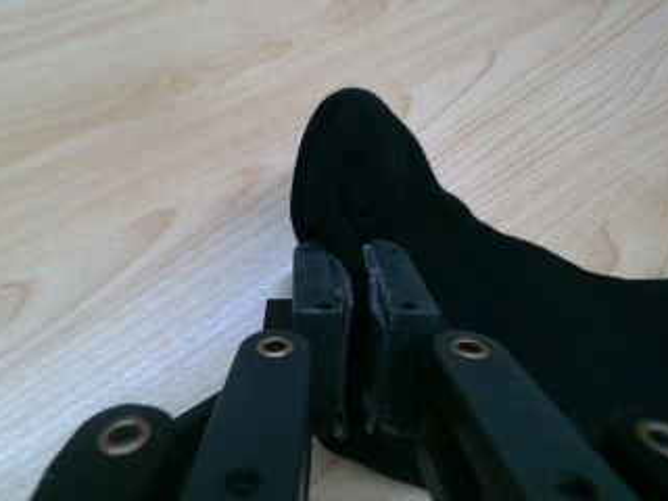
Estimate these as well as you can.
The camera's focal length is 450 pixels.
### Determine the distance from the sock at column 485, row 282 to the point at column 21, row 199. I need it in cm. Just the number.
15.3

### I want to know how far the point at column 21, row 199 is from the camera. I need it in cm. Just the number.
14.6

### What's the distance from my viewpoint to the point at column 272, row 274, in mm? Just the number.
147

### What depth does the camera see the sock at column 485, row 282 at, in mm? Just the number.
136

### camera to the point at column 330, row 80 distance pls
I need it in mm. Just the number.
205

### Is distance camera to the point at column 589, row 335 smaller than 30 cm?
yes

